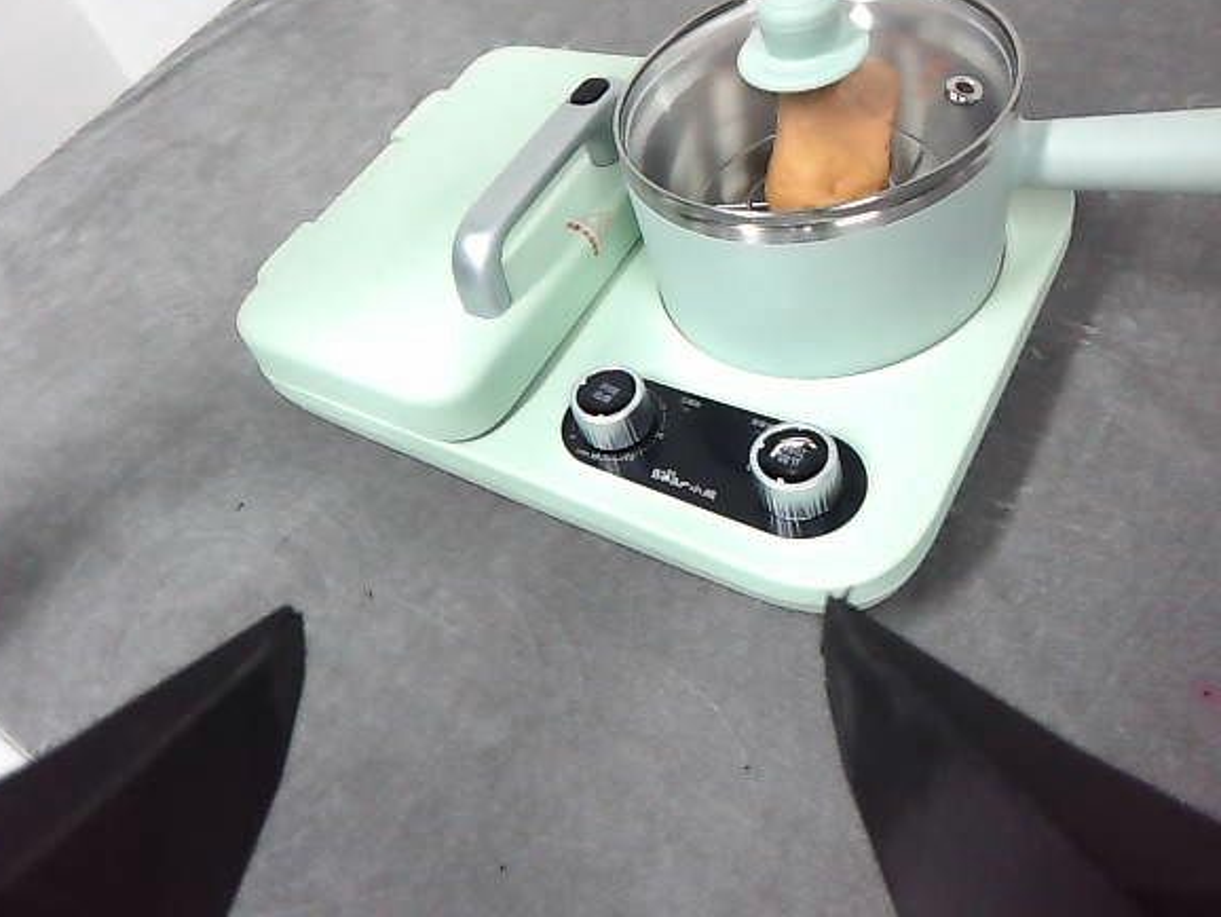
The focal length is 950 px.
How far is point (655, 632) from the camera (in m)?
0.409
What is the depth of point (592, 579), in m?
0.434
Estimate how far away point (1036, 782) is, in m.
0.079
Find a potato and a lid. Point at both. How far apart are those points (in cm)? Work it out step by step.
Potato: pixel (831, 138), depth: about 37.4 cm
Lid: pixel (824, 81), depth: about 35.7 cm
Difference in the image plane: about 1.8 cm
Depth difference = 37.4 - 35.7 = 1.7 cm
Straight-line distance = sqrt(difference in the image plane^2 + depth difference^2) = sqrt(1.8^2 + 1.7^2) = 2.5 cm
